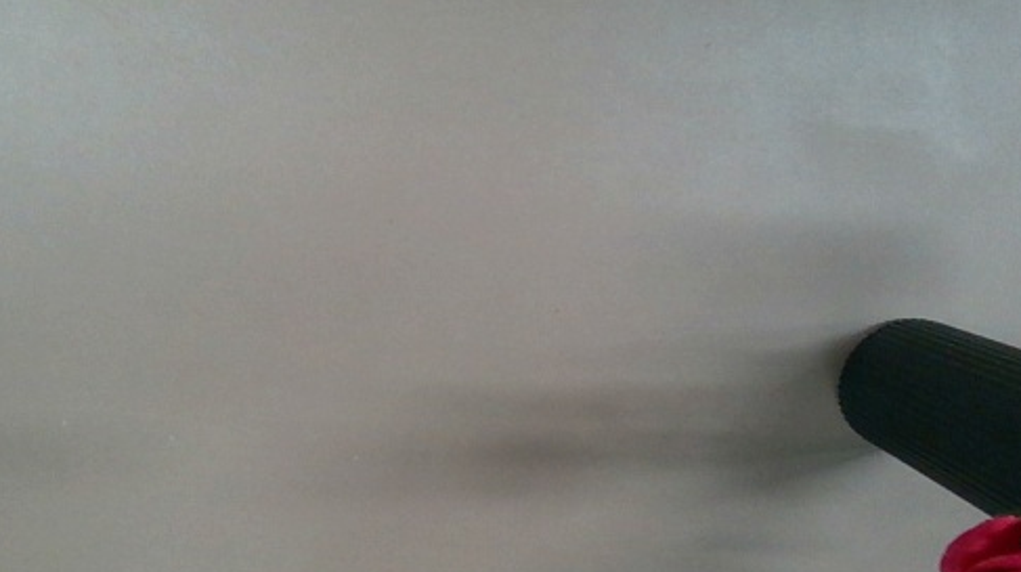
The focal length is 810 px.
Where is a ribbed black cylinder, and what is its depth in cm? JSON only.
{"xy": [940, 394], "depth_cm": 47.3}
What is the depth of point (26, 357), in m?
0.566
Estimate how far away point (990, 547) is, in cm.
25.4
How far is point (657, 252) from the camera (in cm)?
56.0
